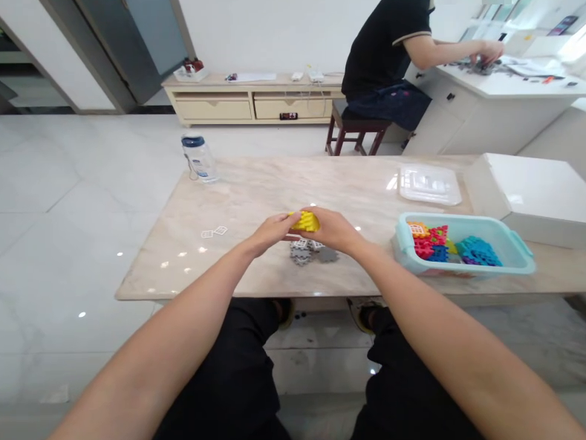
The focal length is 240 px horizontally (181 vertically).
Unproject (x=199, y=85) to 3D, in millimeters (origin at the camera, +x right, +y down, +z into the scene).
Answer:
(-669, -1274, 1585)

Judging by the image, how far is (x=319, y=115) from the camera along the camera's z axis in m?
1.83

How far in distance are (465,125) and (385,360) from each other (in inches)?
45.11

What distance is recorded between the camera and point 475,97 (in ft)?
2.86

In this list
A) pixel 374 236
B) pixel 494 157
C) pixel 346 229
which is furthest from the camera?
pixel 494 157

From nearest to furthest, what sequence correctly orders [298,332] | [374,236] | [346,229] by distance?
[346,229] → [374,236] → [298,332]

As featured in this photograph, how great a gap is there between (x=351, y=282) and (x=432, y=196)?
0.49 m

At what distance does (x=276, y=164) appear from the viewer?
0.90 m

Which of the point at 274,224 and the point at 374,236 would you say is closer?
the point at 274,224

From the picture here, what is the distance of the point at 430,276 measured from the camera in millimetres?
555

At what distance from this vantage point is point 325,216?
0.47m

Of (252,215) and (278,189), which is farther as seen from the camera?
(278,189)

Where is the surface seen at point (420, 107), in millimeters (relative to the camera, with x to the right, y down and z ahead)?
(638, -748, 1133)

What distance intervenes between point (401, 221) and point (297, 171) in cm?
46.7

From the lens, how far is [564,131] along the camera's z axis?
33.58 inches

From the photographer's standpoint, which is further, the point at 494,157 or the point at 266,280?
the point at 494,157

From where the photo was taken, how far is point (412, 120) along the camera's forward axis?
119.3 cm

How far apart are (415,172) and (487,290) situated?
0.54 metres

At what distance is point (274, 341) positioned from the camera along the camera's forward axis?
83.0cm

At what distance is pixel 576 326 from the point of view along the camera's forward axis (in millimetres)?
950

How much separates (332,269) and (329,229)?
0.667 ft

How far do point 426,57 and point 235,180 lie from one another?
0.91m

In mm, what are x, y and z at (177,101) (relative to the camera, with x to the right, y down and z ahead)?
(-878, -1188, 1687)
